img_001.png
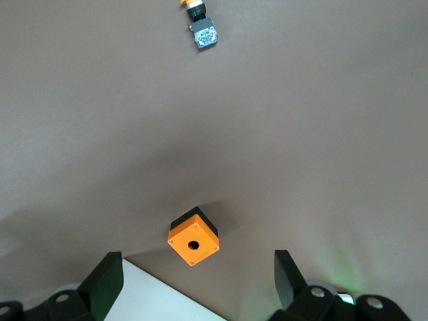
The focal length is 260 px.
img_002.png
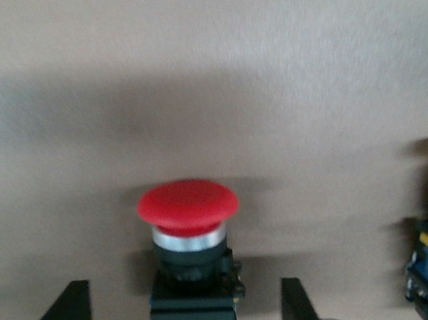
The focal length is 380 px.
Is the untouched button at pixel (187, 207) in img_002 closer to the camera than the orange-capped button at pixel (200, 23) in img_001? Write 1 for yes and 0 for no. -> 1
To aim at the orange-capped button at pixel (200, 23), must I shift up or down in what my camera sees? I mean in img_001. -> up
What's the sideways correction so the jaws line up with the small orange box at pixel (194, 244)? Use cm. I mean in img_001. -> 2.8 to the left
